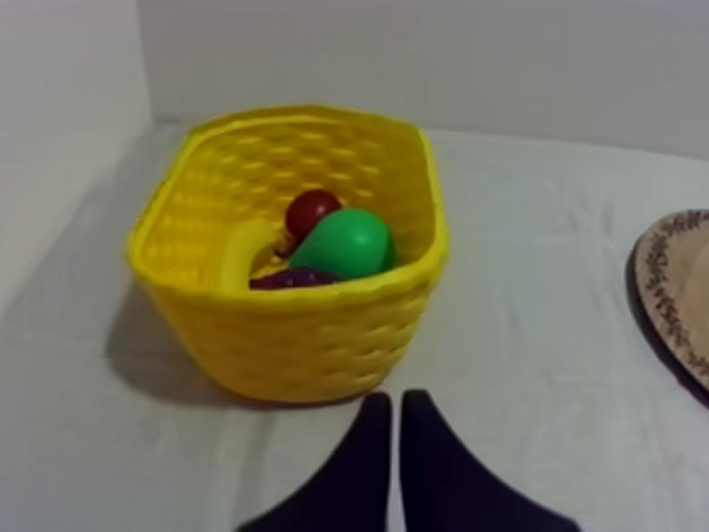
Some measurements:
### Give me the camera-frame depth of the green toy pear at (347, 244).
approximately 379 mm

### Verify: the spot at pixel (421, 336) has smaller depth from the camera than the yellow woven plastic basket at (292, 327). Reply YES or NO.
NO

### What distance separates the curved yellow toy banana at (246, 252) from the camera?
approximately 450 mm

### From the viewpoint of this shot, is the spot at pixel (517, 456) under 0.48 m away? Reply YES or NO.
YES

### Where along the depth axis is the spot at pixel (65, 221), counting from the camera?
approximately 518 mm

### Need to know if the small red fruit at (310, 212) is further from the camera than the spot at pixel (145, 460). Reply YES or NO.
YES

